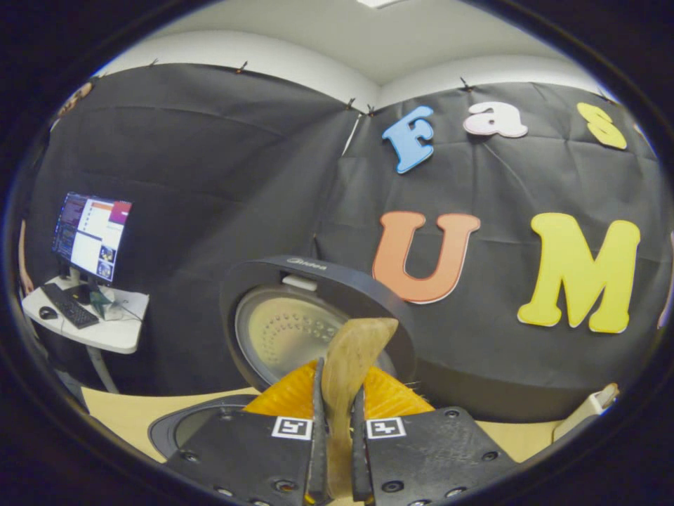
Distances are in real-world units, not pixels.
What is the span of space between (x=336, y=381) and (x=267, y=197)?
1.063 meters

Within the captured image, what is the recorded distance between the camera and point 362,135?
1204 millimetres

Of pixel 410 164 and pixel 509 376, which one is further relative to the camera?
pixel 410 164

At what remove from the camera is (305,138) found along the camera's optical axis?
3.643 ft

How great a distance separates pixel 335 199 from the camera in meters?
1.147

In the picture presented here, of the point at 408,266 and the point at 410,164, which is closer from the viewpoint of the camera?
the point at 408,266

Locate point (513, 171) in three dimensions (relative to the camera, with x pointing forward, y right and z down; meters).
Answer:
(0.532, 0.558, -0.314)

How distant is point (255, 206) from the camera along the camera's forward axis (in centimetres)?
100.2

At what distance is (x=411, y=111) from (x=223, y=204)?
108.0 centimetres

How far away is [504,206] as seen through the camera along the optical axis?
1.796 feet

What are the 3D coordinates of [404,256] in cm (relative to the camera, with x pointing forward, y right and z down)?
(76.2, 23.0, 0.8)

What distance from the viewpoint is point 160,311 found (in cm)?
72.3

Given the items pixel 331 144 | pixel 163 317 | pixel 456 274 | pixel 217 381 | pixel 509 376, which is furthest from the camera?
pixel 331 144

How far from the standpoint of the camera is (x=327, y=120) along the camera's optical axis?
118.1cm

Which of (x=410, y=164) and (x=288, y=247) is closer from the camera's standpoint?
(x=410, y=164)

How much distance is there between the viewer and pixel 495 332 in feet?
1.477

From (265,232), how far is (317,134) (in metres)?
0.704

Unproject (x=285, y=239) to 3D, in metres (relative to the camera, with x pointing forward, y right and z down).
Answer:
(1.084, -0.244, -0.078)

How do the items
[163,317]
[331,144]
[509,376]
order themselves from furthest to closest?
[331,144] > [163,317] > [509,376]

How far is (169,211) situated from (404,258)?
38.94 inches

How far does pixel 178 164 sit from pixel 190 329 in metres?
0.861

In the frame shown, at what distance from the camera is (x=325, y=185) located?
1.182 metres

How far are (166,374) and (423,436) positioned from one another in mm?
1134
